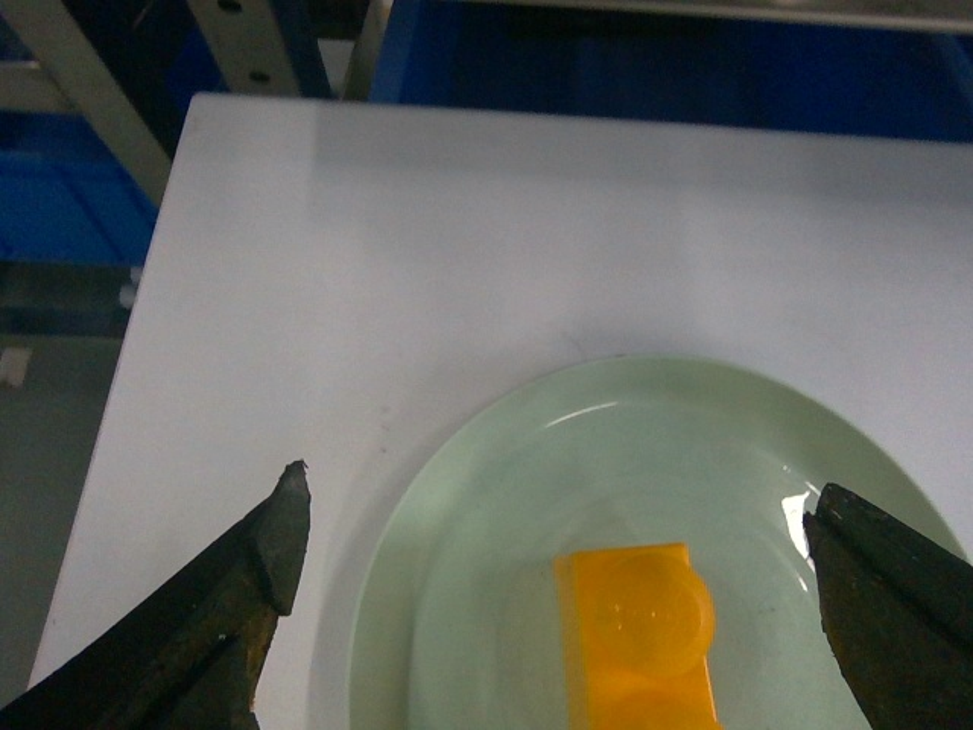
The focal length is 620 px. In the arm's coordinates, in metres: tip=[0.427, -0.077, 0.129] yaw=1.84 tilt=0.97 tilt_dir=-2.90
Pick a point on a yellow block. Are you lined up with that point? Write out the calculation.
Yellow block: pixel (636, 607)
Going straight down, the gripper lands at: (522, 580)
Offset right in the image ~ 0.022 m
Offset up in the image ~ -0.012 m
Image right, in the arm's axes = (cos(yaw), sin(yaw)) = (cos(1.84), sin(1.84)) = (-0.266, 0.964)
Image up, in the arm's axes = (-sin(yaw), cos(yaw)) = (-0.964, -0.266)
Move = offset right * image right + offset up * image up = 0.022 * (-0.266, 0.964) + (-0.012) * (-0.964, -0.266) = (0.006, 0.024) m
Target = tip + move = (0.427, -0.077) + (0.006, 0.024) = (0.433, -0.053) m
Length of the move = sqrt(0.006**2 + 0.024**2) = 0.025 m
Lined up (within 0.02 m)? 0.025 >= 0.02, so no
